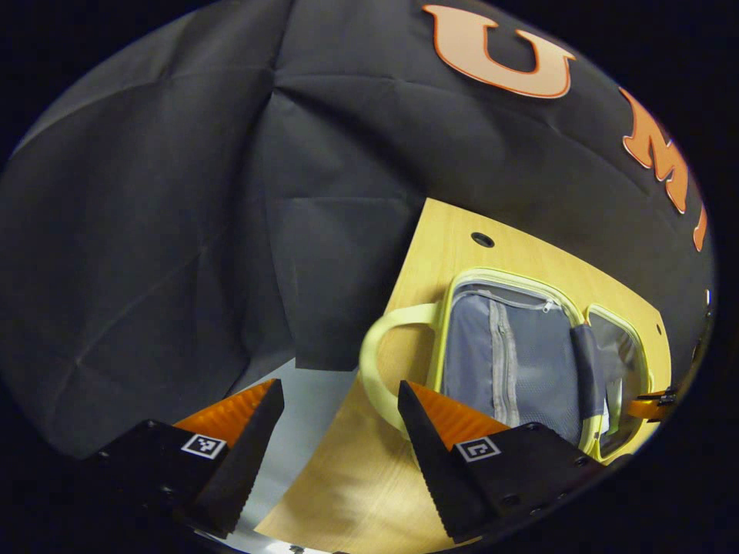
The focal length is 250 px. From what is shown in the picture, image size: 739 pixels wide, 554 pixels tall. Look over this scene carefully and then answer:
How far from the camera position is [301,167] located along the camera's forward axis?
0.49 metres

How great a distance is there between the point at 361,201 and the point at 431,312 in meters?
0.41

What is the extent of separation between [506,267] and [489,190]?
23.4 cm

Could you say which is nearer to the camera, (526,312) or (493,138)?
(526,312)

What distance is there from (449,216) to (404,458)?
0.55 meters

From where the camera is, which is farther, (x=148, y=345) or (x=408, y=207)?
(x=408, y=207)

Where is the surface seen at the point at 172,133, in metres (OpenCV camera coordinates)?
(-0.292, -0.258, 0.216)

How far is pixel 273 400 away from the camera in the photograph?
0.11 metres

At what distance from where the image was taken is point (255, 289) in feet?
2.10

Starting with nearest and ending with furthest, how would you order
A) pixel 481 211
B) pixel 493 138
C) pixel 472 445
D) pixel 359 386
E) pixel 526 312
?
pixel 472 445, pixel 359 386, pixel 526 312, pixel 493 138, pixel 481 211

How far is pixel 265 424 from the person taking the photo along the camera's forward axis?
9.2 centimetres

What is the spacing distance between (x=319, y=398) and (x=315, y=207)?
2.855ft

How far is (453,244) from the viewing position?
463mm

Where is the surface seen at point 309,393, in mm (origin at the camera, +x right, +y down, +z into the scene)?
(-250, 576, 924)

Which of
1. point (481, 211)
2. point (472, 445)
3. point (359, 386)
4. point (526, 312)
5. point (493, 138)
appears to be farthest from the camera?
point (481, 211)

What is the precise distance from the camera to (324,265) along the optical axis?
2.226 ft

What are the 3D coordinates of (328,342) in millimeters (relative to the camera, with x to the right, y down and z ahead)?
(-157, 293, 912)

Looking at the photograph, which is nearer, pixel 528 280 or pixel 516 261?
pixel 528 280

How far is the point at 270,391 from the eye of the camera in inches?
4.51

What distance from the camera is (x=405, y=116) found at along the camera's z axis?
0.42m

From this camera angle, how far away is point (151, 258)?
0.28m

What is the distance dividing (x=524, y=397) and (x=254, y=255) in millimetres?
635

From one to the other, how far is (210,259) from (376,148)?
465mm
